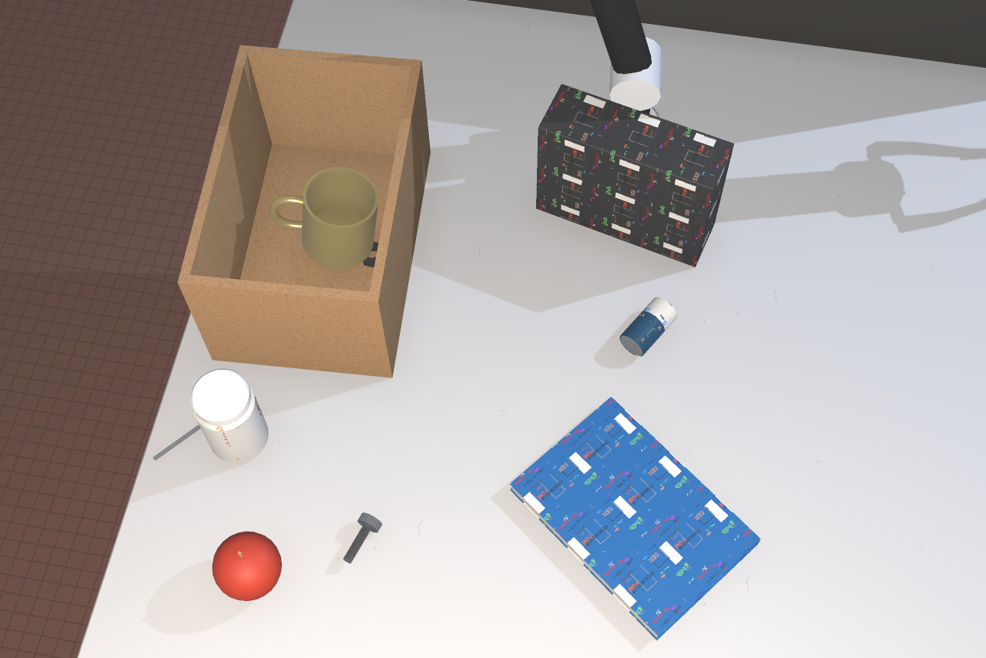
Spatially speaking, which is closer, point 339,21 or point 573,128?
point 573,128

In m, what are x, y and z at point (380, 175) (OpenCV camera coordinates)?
(-0.133, -0.181, 1.567)

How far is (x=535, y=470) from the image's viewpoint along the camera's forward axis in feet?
4.509

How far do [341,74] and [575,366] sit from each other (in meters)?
0.409

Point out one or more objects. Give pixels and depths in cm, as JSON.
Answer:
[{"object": "book", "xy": [634, 516], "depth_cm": 134.9}, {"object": "battery", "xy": [648, 327], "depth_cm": 143.4}]

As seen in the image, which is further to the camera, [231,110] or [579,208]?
[579,208]

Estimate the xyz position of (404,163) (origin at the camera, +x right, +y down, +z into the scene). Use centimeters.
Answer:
(-9.2, -17.1, 137.8)

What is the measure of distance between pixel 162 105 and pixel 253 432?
56.60 inches

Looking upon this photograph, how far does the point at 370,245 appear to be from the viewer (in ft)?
4.874

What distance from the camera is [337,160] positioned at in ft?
5.176

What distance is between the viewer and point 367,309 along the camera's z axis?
1.312 m

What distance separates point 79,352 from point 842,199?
55.95 inches

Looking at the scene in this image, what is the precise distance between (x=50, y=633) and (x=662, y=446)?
1.216 meters

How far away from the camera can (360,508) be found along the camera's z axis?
4.514 feet

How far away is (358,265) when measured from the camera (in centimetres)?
151.0

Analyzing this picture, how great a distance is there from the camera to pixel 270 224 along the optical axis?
1.537 m

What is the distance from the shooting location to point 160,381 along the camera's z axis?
7.675 feet
